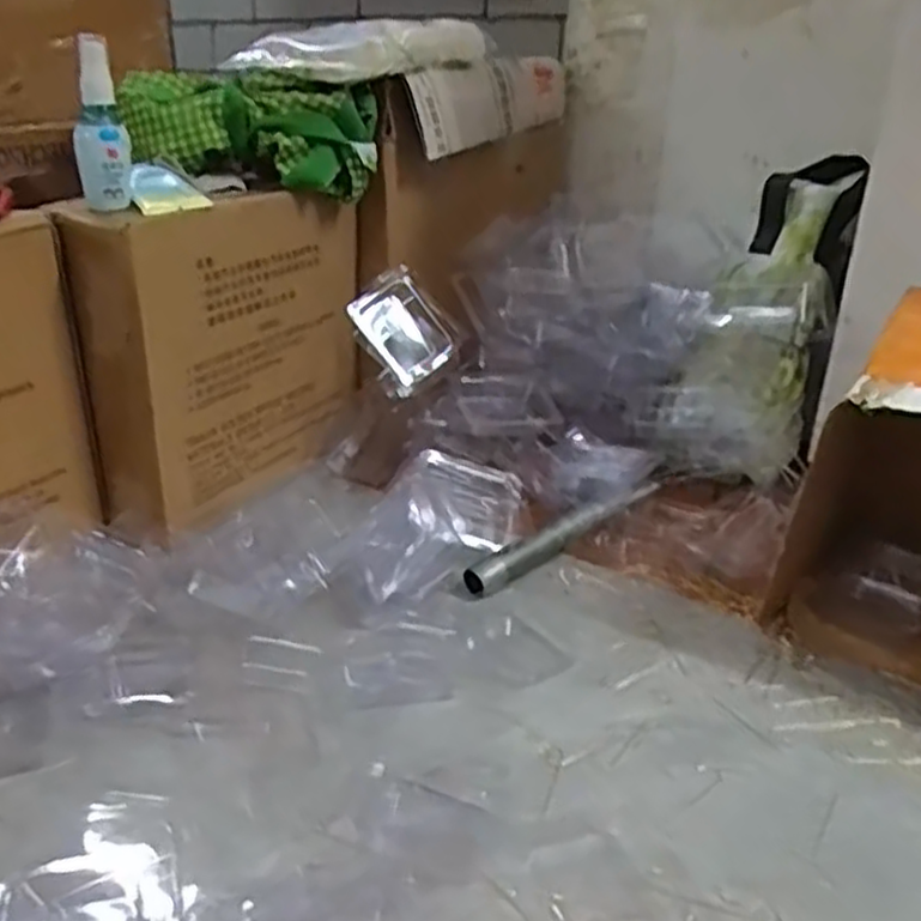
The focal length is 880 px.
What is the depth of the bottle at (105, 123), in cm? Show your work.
Edge pixels: (101, 35), (101, 212)
Actual size ≈ 13.1 cm
Apparent size = 212 − 35 = 177 px
Distance from the camera = focal length × actual size / apparent size = 880 × 13.1 / 177 = 65.1 cm
